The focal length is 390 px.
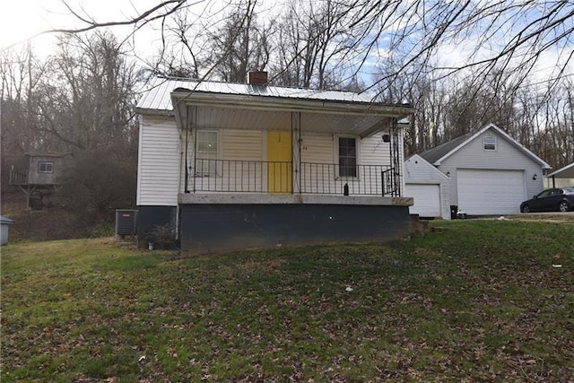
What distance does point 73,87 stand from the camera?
21.7m

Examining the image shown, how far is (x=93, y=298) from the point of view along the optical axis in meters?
5.97

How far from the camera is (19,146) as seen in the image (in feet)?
86.1

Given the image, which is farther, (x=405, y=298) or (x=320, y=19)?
(x=405, y=298)

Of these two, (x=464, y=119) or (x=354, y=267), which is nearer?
(x=464, y=119)

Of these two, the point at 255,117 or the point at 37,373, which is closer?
the point at 37,373

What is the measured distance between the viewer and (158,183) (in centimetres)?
1061

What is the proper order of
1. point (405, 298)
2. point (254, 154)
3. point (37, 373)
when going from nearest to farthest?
point (37, 373), point (405, 298), point (254, 154)

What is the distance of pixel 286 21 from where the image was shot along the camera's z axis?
6.33 metres

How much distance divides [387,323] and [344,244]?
4276 millimetres

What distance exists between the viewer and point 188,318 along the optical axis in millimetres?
5188

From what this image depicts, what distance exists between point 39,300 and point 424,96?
6747 millimetres

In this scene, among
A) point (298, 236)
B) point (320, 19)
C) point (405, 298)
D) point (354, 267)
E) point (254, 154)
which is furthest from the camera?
point (254, 154)

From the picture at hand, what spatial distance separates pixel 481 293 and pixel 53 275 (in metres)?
7.46

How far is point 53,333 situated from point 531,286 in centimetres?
676

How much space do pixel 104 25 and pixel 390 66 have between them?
11.0ft

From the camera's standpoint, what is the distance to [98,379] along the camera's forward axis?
3.84 m

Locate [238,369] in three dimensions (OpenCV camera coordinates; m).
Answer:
(-0.50, 1.81, 3.97)

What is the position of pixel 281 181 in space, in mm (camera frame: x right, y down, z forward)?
(-164, -277, 11016)

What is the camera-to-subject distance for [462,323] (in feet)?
15.9

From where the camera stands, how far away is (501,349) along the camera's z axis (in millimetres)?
4207

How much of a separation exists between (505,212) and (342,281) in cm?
1760

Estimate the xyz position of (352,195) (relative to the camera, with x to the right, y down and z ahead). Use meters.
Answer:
(1.89, 0.10, 11.24)
